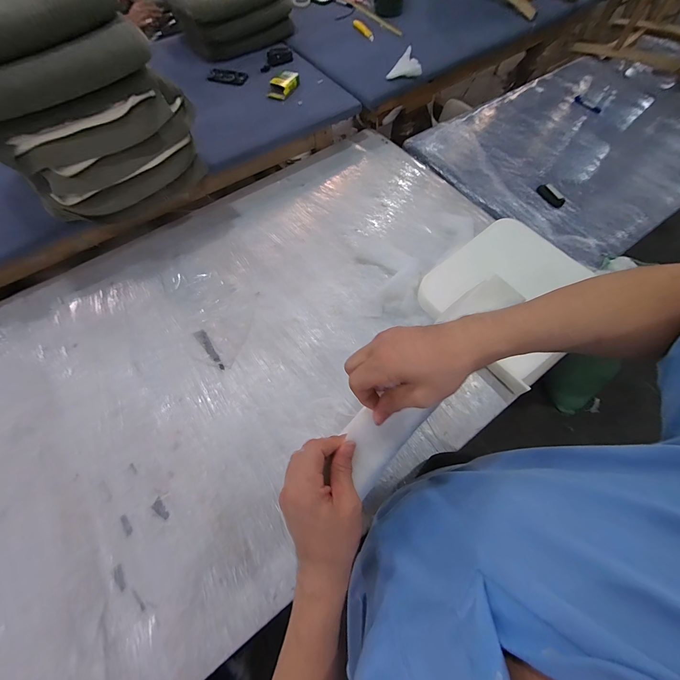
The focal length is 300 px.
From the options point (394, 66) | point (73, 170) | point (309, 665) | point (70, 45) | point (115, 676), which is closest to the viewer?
point (309, 665)

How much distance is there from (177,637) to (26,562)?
15.31 inches

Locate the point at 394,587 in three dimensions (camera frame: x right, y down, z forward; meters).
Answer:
(0.050, 0.229, 0.278)

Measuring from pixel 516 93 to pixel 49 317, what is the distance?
2173 millimetres

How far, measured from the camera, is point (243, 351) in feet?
2.931

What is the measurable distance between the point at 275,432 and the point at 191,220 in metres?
0.804

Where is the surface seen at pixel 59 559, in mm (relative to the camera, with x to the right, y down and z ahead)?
(-629, 492, 673)

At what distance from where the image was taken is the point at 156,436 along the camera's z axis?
78.3cm

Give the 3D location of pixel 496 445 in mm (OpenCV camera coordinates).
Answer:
(670, 453, 1290)

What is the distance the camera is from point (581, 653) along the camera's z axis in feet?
0.487

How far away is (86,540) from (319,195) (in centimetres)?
122.5

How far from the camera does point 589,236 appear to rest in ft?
3.416

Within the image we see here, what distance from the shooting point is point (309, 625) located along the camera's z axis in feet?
0.877

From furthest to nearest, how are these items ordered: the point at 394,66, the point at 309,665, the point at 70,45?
1. the point at 394,66
2. the point at 70,45
3. the point at 309,665

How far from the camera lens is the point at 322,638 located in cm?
26.2

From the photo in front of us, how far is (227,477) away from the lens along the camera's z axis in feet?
2.453

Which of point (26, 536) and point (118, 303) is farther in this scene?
point (118, 303)

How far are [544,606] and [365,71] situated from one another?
66.06 inches

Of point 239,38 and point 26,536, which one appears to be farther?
point 239,38

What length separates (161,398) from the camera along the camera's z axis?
827 mm

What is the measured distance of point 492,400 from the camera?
32.52 inches

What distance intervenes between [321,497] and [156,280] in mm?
984

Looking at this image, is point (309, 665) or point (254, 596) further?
point (254, 596)
